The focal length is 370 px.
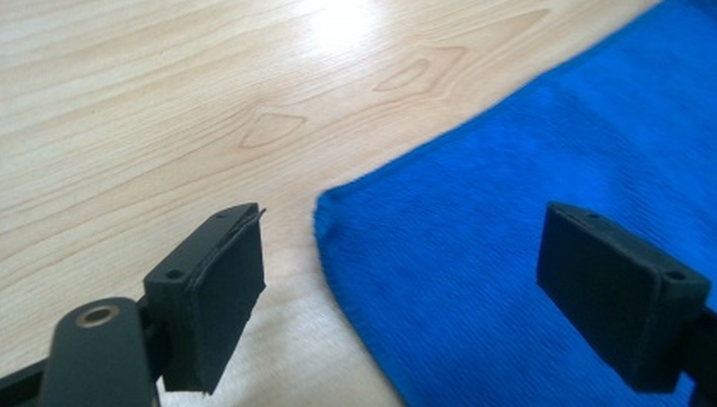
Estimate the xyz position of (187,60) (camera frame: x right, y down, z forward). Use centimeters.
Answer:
(-8.2, -6.8, 17.7)

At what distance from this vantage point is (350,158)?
0.526 feet

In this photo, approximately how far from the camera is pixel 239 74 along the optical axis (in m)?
0.18

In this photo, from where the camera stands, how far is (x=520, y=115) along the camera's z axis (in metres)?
0.18

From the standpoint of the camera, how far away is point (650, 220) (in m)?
0.16

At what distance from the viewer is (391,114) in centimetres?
17.4

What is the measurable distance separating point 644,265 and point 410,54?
15.8 cm

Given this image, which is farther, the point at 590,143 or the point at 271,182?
the point at 590,143

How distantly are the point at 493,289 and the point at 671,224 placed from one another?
3.54 inches

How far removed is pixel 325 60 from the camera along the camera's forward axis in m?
0.19

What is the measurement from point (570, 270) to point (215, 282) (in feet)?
0.26

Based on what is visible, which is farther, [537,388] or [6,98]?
[6,98]

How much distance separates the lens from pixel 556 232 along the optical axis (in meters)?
0.09

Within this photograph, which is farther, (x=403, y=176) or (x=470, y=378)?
(x=403, y=176)

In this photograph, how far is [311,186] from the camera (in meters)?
0.15

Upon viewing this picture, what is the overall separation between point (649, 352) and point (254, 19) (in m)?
0.21

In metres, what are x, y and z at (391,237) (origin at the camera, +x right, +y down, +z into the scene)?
(0.013, 0.013, 0.142)
